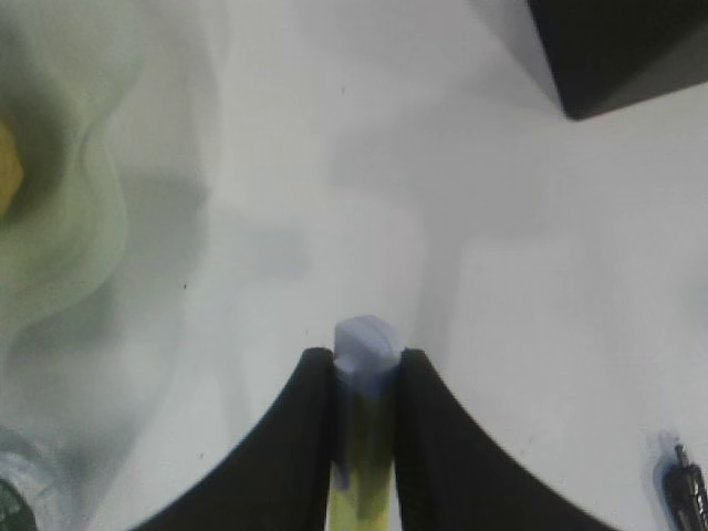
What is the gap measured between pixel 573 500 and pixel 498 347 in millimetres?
68

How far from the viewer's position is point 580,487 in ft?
0.741

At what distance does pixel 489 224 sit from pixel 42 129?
187mm

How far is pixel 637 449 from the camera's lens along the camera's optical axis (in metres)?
0.228

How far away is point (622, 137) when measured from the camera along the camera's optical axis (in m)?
0.241

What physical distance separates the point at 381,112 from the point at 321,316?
0.092 m

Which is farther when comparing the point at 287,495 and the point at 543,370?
the point at 543,370

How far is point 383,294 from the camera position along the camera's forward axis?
0.230 m

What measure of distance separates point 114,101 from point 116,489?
6.18 inches

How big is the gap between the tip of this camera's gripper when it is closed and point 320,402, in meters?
0.028

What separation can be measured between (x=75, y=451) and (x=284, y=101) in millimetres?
166

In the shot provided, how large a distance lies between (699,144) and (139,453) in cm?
27.1

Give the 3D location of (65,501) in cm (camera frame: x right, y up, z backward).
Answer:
(-11.3, -10.0, -21.5)

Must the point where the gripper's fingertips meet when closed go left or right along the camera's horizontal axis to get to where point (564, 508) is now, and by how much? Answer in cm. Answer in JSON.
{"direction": "right", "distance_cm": 2.3}

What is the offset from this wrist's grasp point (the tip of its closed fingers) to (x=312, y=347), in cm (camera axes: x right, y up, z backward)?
(-1.9, -0.9, -10.0)

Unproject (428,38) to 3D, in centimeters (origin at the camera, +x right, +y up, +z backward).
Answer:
(3.3, 9.2, -24.1)

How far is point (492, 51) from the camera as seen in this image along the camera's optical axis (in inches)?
9.53

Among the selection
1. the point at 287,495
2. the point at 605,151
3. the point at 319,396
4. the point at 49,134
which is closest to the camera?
the point at 287,495

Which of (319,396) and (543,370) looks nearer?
(319,396)

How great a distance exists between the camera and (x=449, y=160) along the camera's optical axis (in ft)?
0.778

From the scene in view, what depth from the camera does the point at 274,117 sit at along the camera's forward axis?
235 mm

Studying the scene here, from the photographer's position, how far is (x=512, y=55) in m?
0.242

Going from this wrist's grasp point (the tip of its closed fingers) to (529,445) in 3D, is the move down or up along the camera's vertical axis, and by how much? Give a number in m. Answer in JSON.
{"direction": "down", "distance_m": 0.050}

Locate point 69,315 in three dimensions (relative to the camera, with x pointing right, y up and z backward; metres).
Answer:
(-0.116, -0.028, -0.223)

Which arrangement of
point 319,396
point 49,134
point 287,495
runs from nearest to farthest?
point 287,495, point 319,396, point 49,134

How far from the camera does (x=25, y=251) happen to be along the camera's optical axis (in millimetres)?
218

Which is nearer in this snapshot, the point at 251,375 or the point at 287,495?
the point at 287,495
